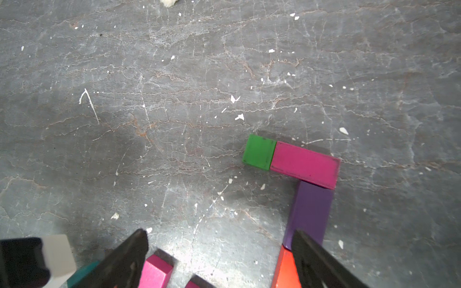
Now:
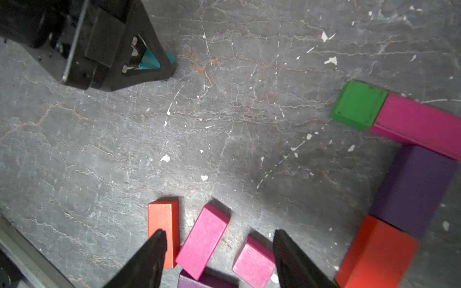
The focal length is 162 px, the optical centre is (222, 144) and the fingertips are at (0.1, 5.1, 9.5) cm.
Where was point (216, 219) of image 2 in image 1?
[156, 270]
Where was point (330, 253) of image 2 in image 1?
[259, 286]
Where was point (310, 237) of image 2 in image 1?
[241, 273]
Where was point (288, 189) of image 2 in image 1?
[219, 230]
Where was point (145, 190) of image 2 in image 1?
[97, 250]
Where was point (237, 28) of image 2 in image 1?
[168, 97]
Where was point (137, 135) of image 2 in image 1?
[90, 197]
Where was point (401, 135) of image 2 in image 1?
[290, 174]
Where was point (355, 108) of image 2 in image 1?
[255, 156]
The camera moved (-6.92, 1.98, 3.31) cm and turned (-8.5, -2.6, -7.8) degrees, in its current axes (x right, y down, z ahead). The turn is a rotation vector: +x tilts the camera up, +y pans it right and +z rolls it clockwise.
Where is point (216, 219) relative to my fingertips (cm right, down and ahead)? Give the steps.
Same point in image 1: (156, 270)
Lens distortion: small
Without the rotation = (156, 270) rotated by (8.5, 2.6, 7.8) degrees = (157, 225)
Shift in x = 157 - 216 = -59 px
Pixels from centre = 157 - 222 = -65 px
Depth = (focal length × move right - pixels from centre × move ahead) / shift = (162 × (-6.92) - (-65) × 3.31) / (-59) = (-1121.04 - (-215.15)) / (-59) = -905.89 / (-59) = 15.4 cm
Right of the camera ≈ -0.5 cm
Down from the camera ≈ 6.6 cm
Offset = (right, down, depth) - fingertips = (-0.5, 6.6, 15.4) - (0.1, 5.1, 9.5) = (-0.6, 1.5, 5.9) cm
Would the fingertips close on that exact spot? no
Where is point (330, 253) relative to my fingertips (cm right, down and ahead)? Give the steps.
Same point in image 1: (259, 286)
Lens distortion: small
Without the rotation = (259, 286) rotated by (8.5, 2.6, 7.8) degrees = (246, 253)
Shift in x = 246 - 330 = -84 px
Pixels from centre = 246 - 222 = 24 px
Depth = (focal length × move right - pixels from centre × move ahead) / shift = (162 × (-6.92) - 24 × 3.31) / (-84) = (-1121.04 - 79.44) / (-84) = -1200.48 / (-84) = 14.3 cm
Right of the camera ≈ 9.6 cm
Down from the camera ≈ 9.0 cm
Offset = (right, down, depth) - fingertips = (9.6, 9.0, 14.3) - (0.1, 5.1, 9.5) = (9.5, 3.9, 4.8) cm
Would the fingertips close on that exact spot? no
